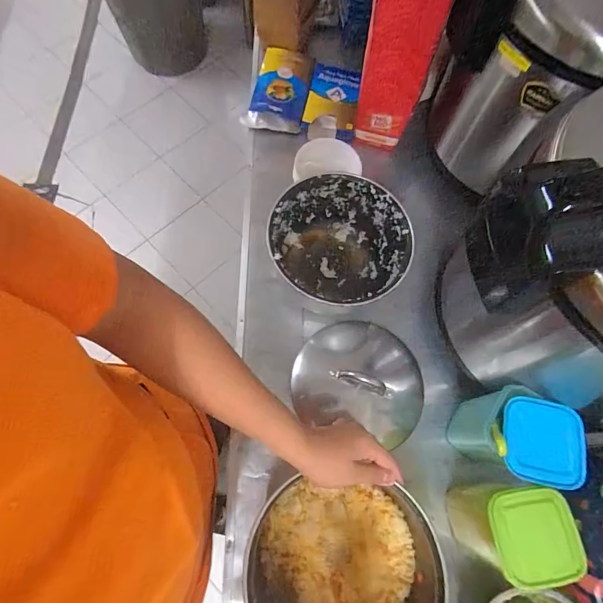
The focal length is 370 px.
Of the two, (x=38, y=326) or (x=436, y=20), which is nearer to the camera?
(x=38, y=326)

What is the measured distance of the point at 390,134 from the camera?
0.768 metres

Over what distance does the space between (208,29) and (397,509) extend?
2.321 metres

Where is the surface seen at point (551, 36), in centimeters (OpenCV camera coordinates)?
(34.4, -36.5, 50.7)

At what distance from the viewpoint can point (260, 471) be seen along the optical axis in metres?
0.574

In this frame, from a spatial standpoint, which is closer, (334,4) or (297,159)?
(297,159)

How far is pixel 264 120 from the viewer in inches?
30.62

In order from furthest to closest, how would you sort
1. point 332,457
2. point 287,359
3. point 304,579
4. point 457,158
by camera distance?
point 457,158, point 287,359, point 304,579, point 332,457

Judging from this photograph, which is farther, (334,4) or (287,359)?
(334,4)

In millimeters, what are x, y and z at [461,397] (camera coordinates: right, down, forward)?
(271, 164, 624)

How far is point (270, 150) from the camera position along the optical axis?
0.822 meters

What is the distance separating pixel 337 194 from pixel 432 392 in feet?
1.287

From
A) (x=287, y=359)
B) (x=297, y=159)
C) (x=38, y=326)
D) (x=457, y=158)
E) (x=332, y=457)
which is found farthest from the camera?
(x=457, y=158)

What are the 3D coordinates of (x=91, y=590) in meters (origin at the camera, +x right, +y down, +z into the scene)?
(-0.124, 0.171, 0.218)

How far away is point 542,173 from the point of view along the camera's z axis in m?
0.367

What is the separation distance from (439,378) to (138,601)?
21.45 inches

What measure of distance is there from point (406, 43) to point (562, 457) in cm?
65.8

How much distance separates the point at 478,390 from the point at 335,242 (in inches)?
14.39

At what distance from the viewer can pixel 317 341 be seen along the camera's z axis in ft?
2.226

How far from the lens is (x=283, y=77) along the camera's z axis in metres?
0.817

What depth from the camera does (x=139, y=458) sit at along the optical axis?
286 mm

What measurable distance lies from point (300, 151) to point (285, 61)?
0.281 meters

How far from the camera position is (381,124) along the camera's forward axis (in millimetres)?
750
